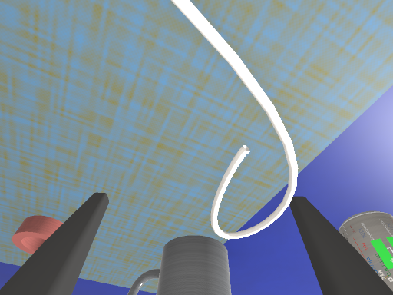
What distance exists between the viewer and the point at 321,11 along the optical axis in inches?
4.82

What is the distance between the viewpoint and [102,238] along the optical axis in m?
0.27

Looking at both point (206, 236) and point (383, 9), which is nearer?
point (383, 9)

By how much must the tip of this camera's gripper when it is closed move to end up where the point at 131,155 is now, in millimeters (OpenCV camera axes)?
(-55, -19, 73)

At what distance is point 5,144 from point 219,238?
0.22m

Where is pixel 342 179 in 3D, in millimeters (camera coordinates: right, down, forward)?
(129, 28, 201)

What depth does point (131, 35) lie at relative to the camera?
0.431 ft

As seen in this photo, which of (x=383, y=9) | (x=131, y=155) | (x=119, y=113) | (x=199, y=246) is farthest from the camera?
(x=199, y=246)

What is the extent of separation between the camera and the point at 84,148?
18.4cm

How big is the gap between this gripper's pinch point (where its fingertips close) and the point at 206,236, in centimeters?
16.3

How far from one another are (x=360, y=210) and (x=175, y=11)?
0.807 ft

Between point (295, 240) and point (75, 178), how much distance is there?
24.3 cm

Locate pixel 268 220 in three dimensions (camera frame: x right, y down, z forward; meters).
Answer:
(0.072, 0.074, 0.229)

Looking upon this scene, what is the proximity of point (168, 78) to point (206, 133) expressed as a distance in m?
0.05

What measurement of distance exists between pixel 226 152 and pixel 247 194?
0.06 m

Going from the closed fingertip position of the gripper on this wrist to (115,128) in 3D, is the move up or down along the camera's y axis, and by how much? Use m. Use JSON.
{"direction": "up", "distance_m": 0.040}

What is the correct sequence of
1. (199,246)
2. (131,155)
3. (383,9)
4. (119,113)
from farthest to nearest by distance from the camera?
(199,246)
(131,155)
(119,113)
(383,9)

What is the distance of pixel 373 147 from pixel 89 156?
228 millimetres

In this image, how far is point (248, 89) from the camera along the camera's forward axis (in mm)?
145

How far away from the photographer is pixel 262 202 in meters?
0.22

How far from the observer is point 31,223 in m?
0.23

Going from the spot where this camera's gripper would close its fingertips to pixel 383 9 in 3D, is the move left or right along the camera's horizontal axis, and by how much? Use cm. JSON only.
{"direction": "right", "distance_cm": 9.9}

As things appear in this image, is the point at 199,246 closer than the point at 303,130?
No

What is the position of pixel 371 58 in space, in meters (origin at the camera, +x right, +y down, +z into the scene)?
(0.106, -0.053, 0.137)

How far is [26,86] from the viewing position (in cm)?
15.2

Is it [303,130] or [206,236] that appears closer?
[303,130]

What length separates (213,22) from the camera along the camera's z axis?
4.98 inches
